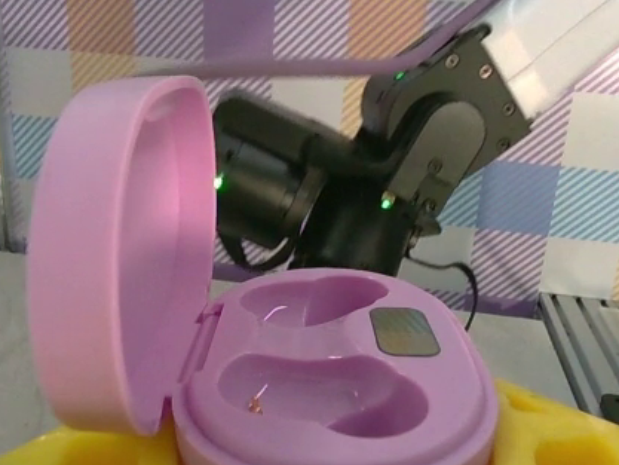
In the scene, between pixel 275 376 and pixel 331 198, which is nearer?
pixel 275 376

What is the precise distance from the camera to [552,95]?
0.275 meters

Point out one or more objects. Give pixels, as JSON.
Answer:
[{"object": "pink case", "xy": [334, 424]}]

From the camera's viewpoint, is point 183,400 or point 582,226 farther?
point 582,226

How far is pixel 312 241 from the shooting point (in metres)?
0.297

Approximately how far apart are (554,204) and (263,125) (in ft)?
1.699

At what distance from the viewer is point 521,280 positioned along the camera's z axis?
0.726 meters

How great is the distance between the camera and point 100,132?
0.055m

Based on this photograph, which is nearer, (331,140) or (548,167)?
(331,140)

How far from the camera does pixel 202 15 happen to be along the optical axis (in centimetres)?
68.9

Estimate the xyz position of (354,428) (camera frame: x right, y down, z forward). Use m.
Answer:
(0.005, 0.022, 0.068)

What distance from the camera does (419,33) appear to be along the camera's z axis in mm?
651

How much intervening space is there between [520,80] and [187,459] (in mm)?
253

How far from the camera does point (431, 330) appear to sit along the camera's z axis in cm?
8.0

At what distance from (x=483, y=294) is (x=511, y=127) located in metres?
0.502

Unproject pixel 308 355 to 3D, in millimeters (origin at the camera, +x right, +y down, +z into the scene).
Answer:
(0, 15, 72)

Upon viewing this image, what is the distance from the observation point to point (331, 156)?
0.280 metres

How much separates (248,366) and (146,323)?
15 millimetres
